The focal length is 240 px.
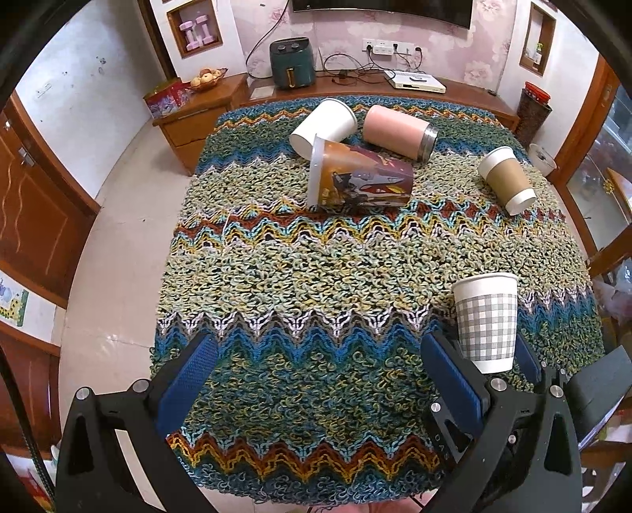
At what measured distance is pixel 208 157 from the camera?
37.0 centimetres

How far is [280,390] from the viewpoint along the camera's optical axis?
0.677 feet

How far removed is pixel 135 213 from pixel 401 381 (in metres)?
1.73

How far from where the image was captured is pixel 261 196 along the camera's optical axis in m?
0.31

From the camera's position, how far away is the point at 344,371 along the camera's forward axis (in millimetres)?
209

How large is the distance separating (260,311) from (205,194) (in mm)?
206

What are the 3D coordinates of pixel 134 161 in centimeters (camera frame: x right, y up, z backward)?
(-164.4, 92.1, -158.5)

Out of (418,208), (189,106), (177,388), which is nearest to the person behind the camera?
(177,388)

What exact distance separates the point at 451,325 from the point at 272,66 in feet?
4.49

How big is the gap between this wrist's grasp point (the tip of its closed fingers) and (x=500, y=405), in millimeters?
99

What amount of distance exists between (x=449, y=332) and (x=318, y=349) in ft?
0.44

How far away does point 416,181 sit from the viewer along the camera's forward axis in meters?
0.30

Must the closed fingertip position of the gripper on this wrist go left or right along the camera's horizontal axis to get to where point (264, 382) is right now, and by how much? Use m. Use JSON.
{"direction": "left", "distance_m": 0.050}

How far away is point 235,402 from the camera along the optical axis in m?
0.20

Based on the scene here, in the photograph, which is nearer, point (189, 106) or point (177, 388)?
point (177, 388)

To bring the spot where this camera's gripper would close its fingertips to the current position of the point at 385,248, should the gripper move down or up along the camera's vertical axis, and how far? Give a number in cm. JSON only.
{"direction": "up", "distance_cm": 5.2}

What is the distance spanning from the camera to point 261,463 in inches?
6.79

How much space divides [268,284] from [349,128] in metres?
0.25

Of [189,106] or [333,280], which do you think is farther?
[189,106]

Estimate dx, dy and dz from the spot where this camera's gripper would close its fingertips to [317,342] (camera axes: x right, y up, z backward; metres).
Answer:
(0.000, -0.041, -0.094)

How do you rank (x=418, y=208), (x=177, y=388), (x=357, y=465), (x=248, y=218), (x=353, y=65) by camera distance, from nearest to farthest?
(x=177, y=388) < (x=357, y=465) < (x=418, y=208) < (x=248, y=218) < (x=353, y=65)

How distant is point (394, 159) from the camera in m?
0.24

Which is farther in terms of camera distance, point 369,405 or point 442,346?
point 369,405

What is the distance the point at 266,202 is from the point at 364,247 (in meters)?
0.14

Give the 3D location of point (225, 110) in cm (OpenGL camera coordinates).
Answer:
(-45.6, 76.4, -97.0)

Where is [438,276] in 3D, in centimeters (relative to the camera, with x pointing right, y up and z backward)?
(13.1, -1.4, -23.9)

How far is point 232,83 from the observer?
98.1 centimetres
